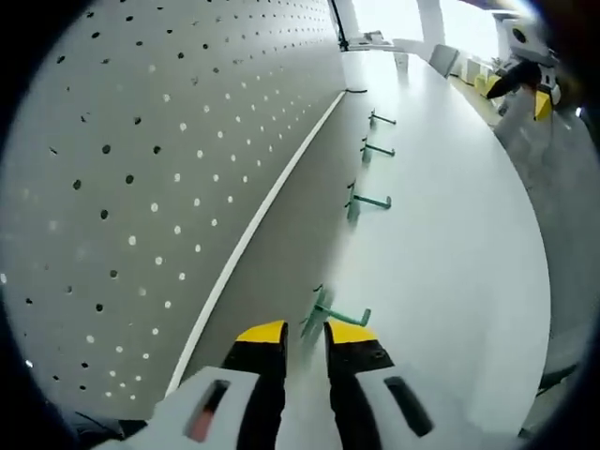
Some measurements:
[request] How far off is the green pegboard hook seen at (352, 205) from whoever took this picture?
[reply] 19.2 cm
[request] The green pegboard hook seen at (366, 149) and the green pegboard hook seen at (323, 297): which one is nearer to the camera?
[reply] the green pegboard hook seen at (323, 297)
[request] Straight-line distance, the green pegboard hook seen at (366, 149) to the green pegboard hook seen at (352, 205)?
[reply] 10.3 cm
